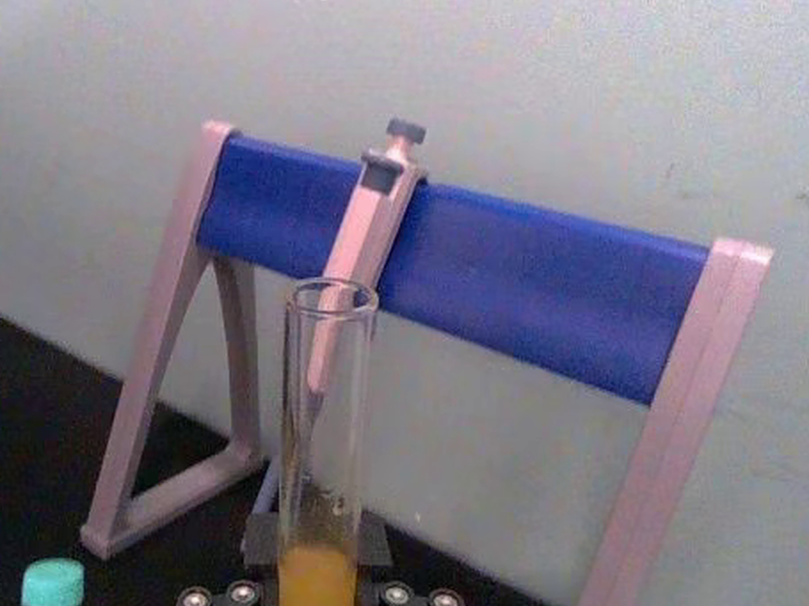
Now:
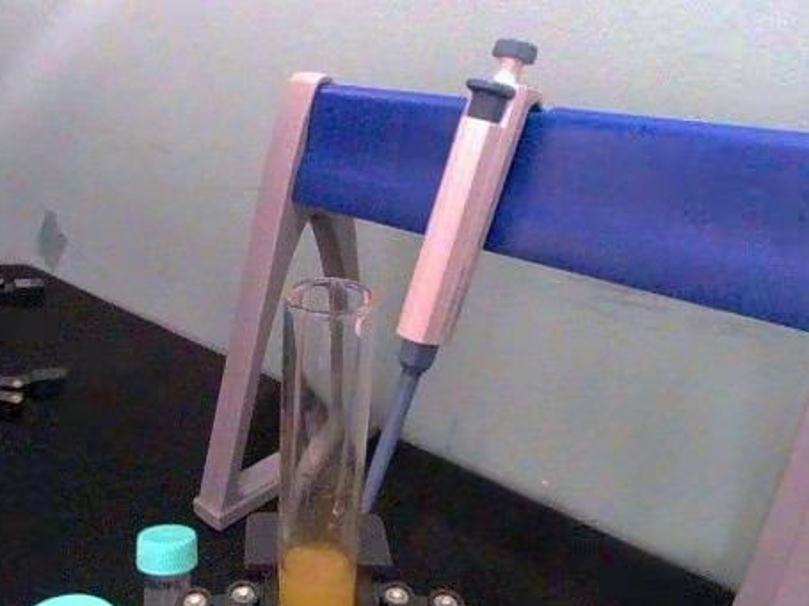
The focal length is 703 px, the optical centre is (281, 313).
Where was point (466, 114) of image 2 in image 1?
[360, 183]
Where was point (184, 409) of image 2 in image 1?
[74, 436]
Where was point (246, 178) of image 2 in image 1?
[151, 210]
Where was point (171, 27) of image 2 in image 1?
[85, 54]
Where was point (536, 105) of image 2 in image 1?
[422, 180]
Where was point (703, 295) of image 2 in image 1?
[555, 363]
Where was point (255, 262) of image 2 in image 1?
[155, 299]
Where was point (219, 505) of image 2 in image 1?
[107, 534]
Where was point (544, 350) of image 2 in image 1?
[423, 396]
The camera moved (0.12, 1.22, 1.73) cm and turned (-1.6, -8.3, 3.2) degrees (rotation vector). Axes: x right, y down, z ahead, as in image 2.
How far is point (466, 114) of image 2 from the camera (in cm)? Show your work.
Match in image 1: (360, 183)
Lens distortion: small
Without the rotation = (360, 183) rotated by (1.6, 8.3, -3.2) degrees = (458, 152)
Shift in y = 152 − 114 = 38 px
Pixels from centre = 152 − 313 = -161 px
Depth = (focal length × move down − pixels from centre × move ahead) ÷ shift = (703 × 1.22 − (-161) × 1.73) ÷ 38 = (857.66 − (-278.53)) ÷ 38 = 1136.19 ÷ 38 = 29.9 cm
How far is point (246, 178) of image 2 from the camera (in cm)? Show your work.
Match in image 1: (151, 210)
Lens distortion: small
Without the rotation = (151, 210) rotated by (1.6, 8.3, -3.2) degrees = (248, 196)
Shift in y = 196 − 178 = 18 px
Pixels from centre = 196 − 313 = -117 px
Depth = (focal length × move down − pixels from centre × move ahead) ÷ shift = (703 × 1.22 − (-117) × 1.73) ÷ 18 = (857.66 − (-202.41)) ÷ 18 = 1060.07 ÷ 18 = 58.9 cm
